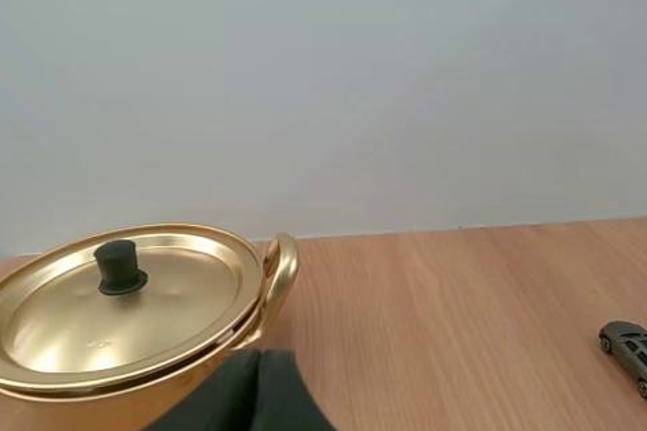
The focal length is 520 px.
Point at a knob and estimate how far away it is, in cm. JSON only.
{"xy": [121, 268], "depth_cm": 28.8}
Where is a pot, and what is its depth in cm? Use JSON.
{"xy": [44, 405], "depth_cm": 23.6}
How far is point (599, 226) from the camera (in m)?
0.482
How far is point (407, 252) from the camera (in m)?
0.464
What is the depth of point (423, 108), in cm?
44.6
